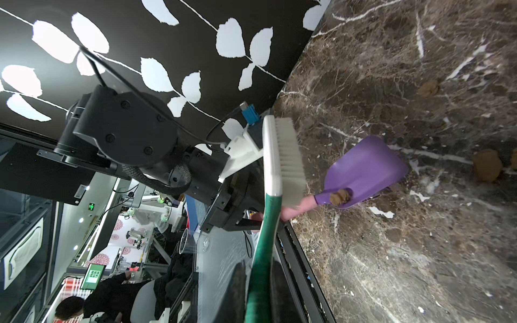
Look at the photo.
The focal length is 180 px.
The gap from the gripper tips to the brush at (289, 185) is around 4.9 cm.
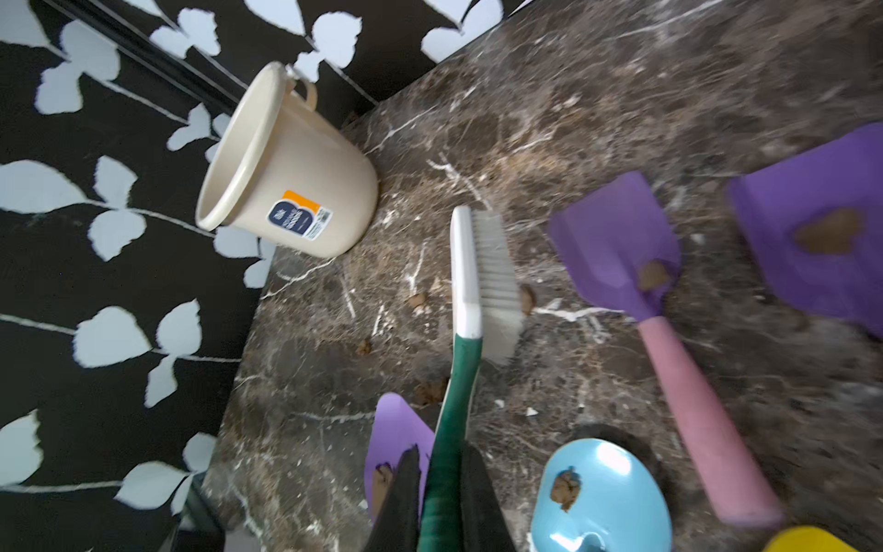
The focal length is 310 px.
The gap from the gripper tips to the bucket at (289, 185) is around 36.4 cm.
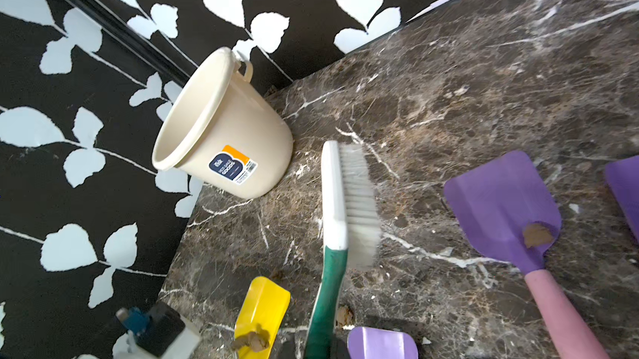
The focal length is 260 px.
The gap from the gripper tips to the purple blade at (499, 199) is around 23.3 cm.
